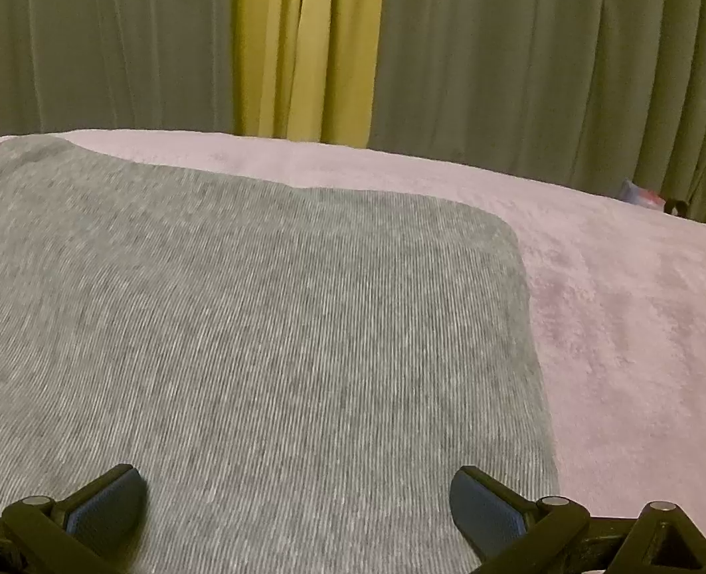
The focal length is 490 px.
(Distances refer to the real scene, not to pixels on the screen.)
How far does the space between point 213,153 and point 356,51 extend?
2.691 feet

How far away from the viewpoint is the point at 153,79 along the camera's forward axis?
107.5 centimetres

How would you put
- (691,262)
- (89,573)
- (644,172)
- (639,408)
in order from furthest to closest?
(644,172)
(691,262)
(639,408)
(89,573)

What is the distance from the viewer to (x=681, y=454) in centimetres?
20.0

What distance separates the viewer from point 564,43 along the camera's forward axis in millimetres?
1059

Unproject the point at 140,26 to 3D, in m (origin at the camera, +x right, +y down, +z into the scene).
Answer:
(-0.480, -0.646, 0.996)

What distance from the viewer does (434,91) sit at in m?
1.140

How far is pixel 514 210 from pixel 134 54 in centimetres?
104.6

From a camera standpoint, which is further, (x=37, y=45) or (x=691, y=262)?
(x=37, y=45)

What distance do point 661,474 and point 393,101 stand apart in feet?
3.635

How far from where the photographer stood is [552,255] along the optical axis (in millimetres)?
339

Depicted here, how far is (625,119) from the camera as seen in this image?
1149 millimetres

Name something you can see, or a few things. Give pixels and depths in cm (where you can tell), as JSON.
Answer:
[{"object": "pink bed", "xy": [655, 332], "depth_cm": 28.3}, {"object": "grey pants", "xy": [183, 319]}]

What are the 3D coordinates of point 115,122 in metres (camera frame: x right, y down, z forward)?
(-0.593, -0.445, 1.126)

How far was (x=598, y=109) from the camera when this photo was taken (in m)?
1.149

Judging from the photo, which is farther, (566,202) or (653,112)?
(653,112)

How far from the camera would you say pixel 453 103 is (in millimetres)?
1155

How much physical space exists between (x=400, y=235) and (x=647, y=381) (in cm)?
16.1
